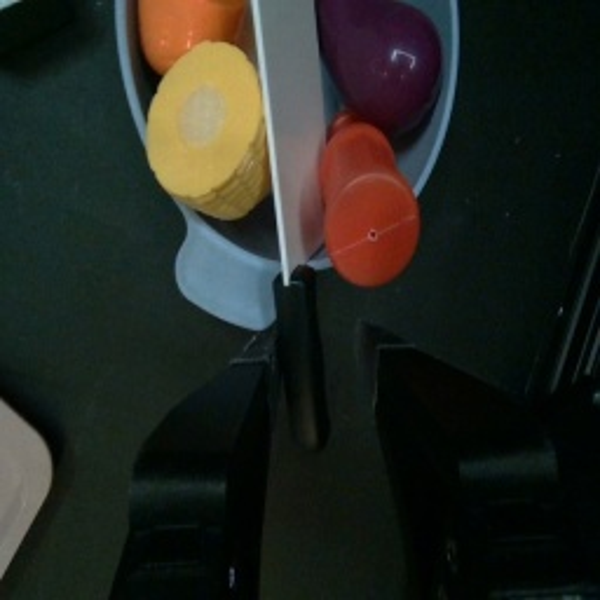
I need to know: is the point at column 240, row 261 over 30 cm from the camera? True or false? false
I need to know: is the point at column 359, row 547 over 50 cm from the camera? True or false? false
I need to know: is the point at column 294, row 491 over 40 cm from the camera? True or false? false
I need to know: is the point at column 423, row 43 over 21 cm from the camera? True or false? false
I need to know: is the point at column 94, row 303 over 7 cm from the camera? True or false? true
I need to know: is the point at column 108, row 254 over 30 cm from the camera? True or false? false
